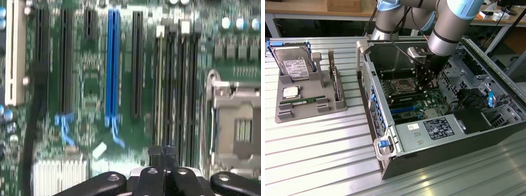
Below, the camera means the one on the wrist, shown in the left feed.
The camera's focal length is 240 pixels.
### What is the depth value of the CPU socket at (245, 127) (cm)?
20.5cm

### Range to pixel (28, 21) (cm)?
21.0cm

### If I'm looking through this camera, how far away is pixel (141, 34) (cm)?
20.3cm

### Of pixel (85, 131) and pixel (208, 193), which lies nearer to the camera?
pixel (208, 193)

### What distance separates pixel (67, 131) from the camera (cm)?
21.4cm

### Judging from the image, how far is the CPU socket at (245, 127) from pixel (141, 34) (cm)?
12.3cm

